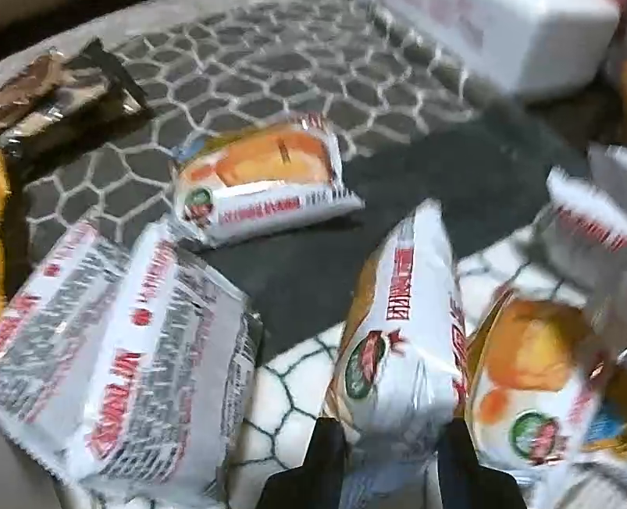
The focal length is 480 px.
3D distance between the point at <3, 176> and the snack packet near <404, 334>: 23.4 cm
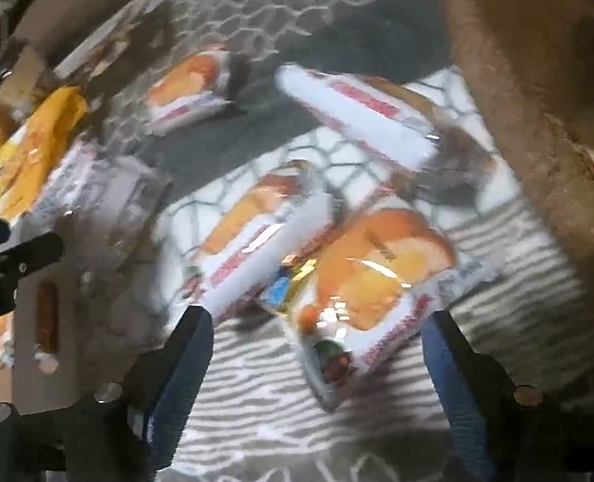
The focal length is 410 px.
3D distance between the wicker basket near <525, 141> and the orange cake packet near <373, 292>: 8.1 cm
